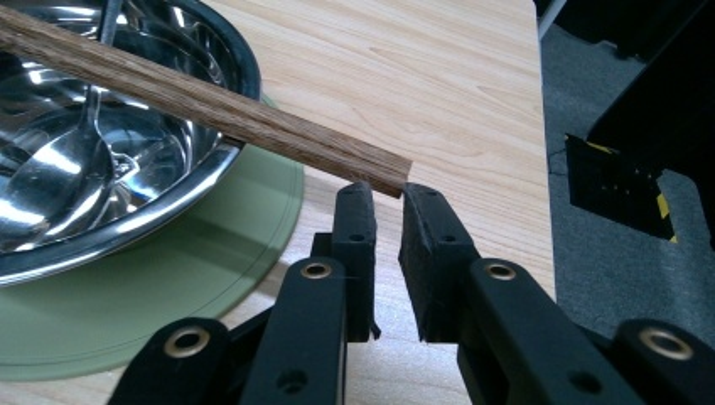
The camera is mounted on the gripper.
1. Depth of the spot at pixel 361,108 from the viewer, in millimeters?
210
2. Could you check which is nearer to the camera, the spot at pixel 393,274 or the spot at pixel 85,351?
spot at pixel 85,351
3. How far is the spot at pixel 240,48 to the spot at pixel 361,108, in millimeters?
85
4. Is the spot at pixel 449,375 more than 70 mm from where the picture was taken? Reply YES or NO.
YES
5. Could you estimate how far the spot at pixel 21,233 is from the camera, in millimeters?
122
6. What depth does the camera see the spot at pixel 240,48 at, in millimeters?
139
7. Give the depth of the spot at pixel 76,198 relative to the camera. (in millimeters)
131
